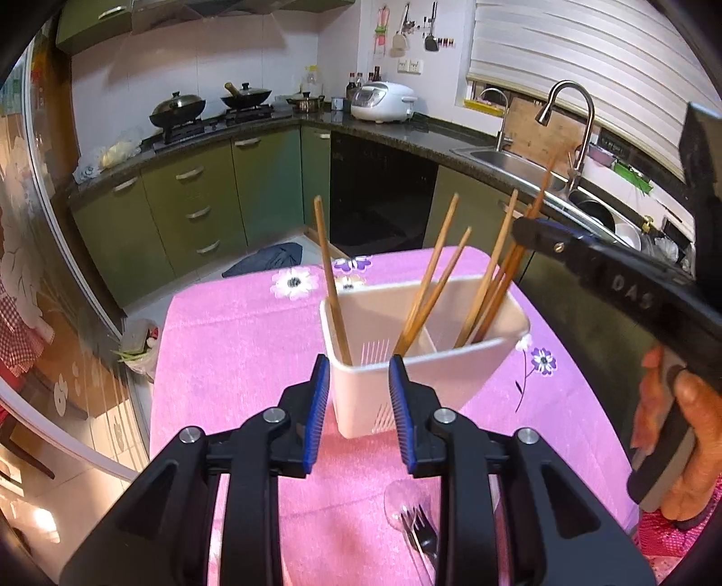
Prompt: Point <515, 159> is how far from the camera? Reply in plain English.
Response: The range from the camera to point <515, 159> is 91.3 cm.

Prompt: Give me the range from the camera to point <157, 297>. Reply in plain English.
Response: The estimated depth of point <157, 297> from the camera is 128.9 cm.

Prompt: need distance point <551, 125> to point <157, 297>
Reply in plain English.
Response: Point <551, 125> and point <157, 297> are 218.3 cm apart.

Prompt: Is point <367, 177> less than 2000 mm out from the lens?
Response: Yes

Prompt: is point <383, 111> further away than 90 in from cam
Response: No

